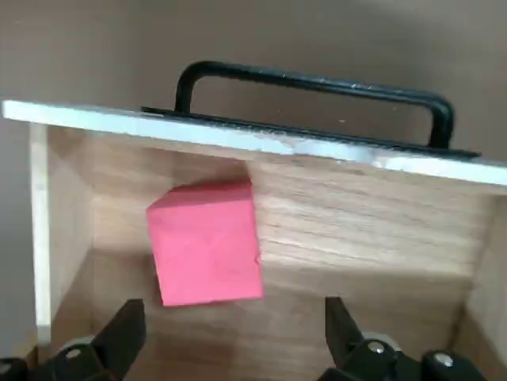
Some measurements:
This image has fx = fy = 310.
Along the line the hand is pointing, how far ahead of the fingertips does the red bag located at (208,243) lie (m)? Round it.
0.01 m
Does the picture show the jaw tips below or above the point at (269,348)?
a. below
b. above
b.
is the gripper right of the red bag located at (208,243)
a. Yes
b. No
a.
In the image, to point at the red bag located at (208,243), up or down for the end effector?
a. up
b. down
a.
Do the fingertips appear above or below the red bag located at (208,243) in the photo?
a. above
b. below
b.
